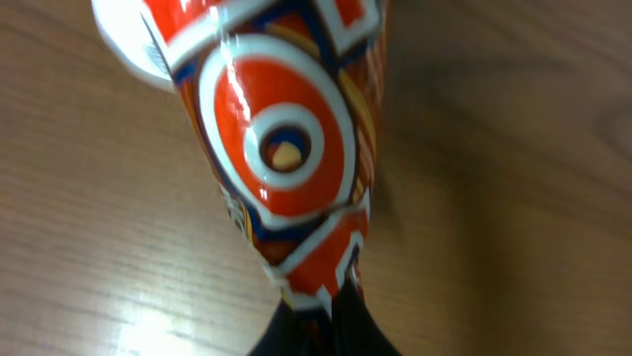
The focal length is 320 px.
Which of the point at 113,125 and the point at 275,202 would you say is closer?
the point at 275,202

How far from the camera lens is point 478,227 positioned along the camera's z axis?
0.658ft

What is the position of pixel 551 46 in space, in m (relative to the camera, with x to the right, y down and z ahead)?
(0.151, -0.082, 0.200)

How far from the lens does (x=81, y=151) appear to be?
162 millimetres

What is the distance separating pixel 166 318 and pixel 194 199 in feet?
0.222

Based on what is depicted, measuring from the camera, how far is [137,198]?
16.8 cm

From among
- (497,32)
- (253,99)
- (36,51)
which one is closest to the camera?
(253,99)

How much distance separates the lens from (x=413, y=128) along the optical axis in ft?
0.621

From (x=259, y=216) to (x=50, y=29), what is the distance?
17.2cm

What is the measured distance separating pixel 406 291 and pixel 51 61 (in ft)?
0.752

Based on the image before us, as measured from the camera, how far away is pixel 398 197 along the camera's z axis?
0.626ft

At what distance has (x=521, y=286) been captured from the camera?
209 mm

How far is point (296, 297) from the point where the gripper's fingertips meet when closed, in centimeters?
3.1

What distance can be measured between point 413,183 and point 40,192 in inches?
7.88

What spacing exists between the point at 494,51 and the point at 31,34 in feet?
0.825

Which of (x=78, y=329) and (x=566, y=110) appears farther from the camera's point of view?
(x=566, y=110)

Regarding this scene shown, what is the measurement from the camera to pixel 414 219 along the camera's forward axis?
19.3cm

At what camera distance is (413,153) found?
190 mm

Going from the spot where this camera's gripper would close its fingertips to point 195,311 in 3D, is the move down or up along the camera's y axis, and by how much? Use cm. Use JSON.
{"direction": "down", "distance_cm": 4.0}

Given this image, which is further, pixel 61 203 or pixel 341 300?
pixel 61 203

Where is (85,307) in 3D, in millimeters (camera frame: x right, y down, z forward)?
(-120, 69, 167)

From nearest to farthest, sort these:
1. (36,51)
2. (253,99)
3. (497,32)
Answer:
(253,99), (36,51), (497,32)

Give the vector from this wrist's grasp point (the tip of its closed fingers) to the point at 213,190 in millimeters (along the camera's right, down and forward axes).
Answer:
(-54, -27, 79)

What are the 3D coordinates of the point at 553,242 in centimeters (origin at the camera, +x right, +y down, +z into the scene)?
(15.9, 4.4, 21.0)

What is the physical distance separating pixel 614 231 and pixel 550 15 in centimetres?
15.1

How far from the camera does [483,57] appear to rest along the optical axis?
193 mm

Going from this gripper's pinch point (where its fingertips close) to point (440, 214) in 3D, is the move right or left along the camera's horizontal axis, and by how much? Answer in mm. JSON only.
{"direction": "right", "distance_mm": 79}
